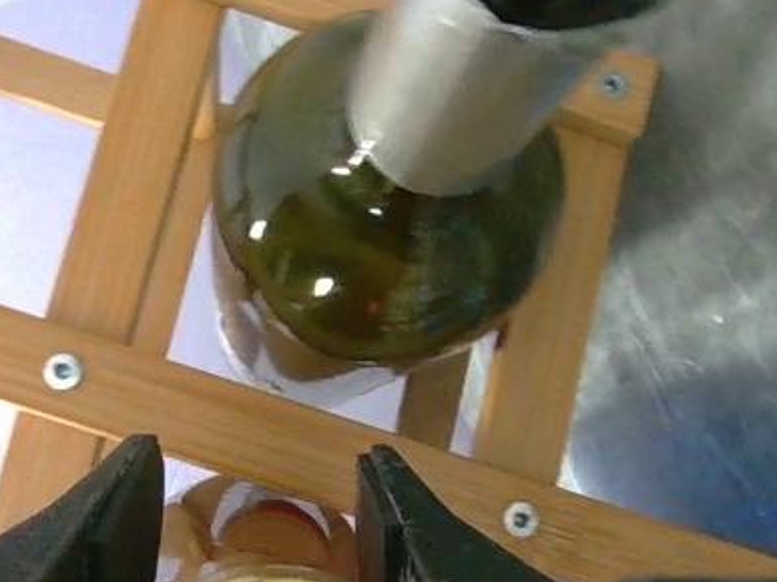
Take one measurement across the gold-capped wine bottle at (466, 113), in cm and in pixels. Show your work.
Real size ≈ 5.3 cm
Opposite edges: (313, 30), (561, 165)
Size in the image = √((561 − 313)² + (165 − 30)²) = 282 px
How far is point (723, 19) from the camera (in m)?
0.182
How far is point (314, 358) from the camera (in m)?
0.190
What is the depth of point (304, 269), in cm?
16.8
